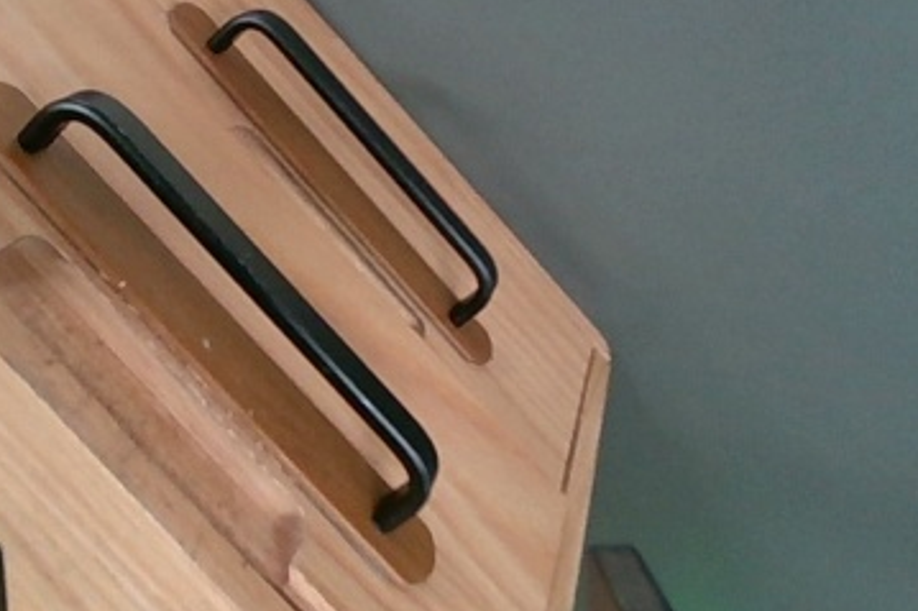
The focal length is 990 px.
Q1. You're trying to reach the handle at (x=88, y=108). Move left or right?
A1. Left

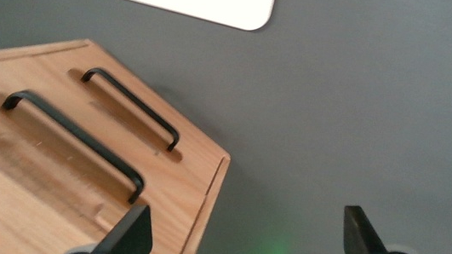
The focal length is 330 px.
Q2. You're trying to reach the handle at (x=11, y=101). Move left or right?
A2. Left

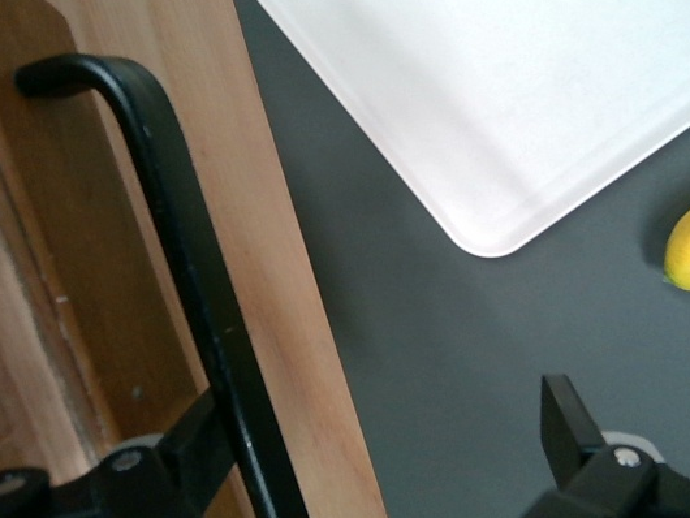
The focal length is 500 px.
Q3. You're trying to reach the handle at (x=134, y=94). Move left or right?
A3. Left

